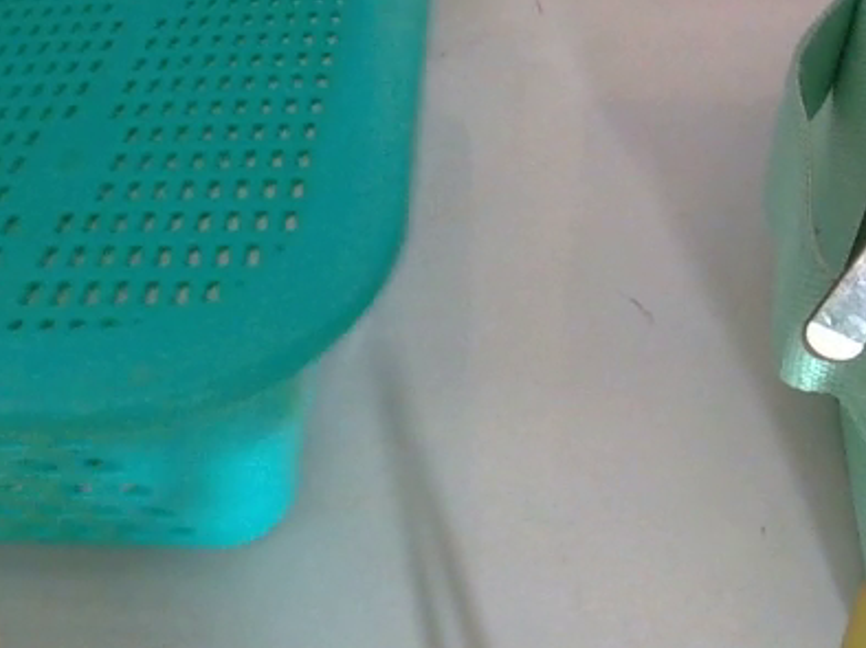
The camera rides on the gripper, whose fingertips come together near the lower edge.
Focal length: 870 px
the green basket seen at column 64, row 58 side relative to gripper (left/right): left
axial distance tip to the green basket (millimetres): 278
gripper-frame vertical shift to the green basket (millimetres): up: 11
